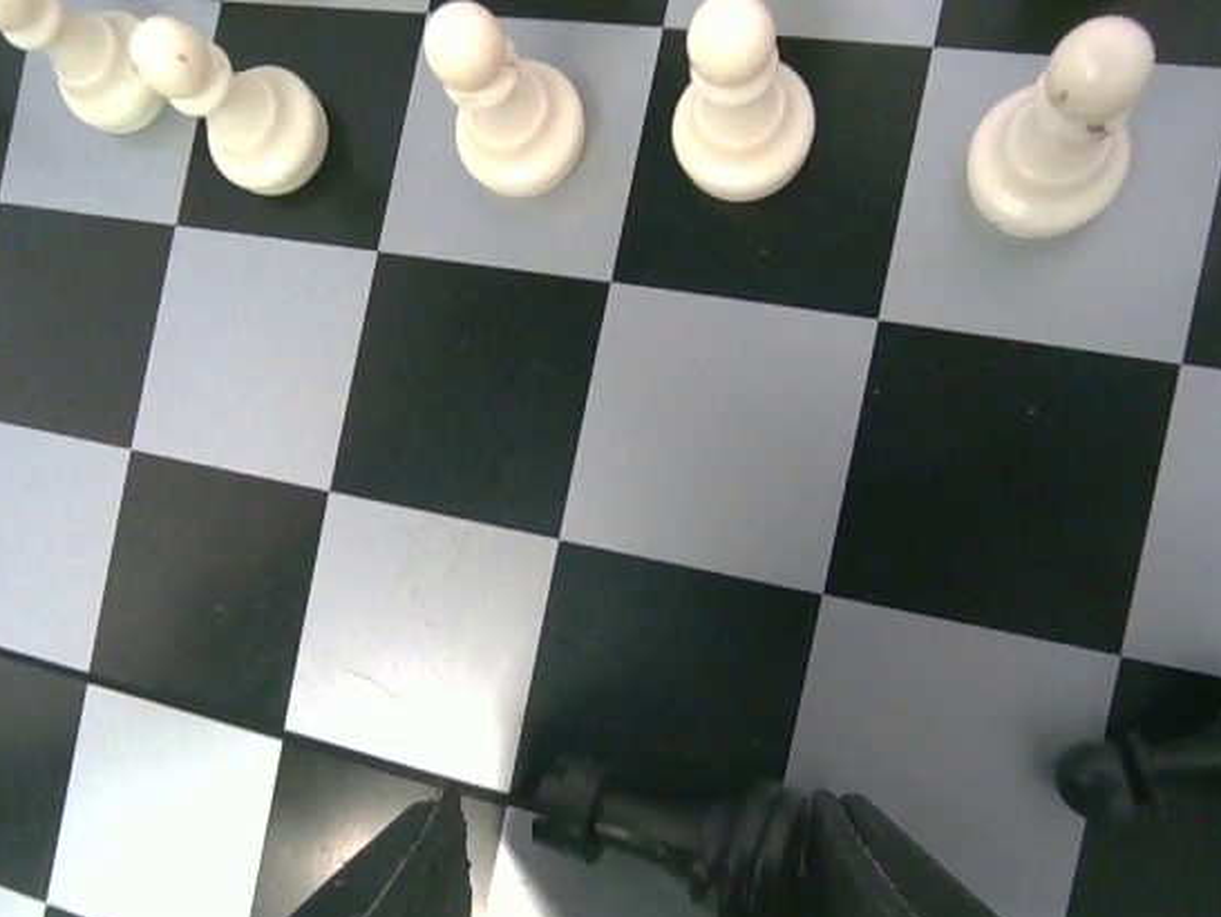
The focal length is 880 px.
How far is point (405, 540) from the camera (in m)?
0.110
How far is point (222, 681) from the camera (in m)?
0.115
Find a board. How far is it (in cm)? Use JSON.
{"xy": [325, 502], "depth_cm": 11.3}
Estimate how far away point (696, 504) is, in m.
0.102
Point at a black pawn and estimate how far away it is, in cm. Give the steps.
Location: (734, 848)
Opposite edges: (555, 765), (793, 884)
Size in the image = sqrt((793 - 555)^2 + (884 - 765)^2) = 266 px
Physical size ≈ 3.0 cm
Depth = focal length * physical size / size in the image = 880 * 3.0 / 266 = 9.9 cm
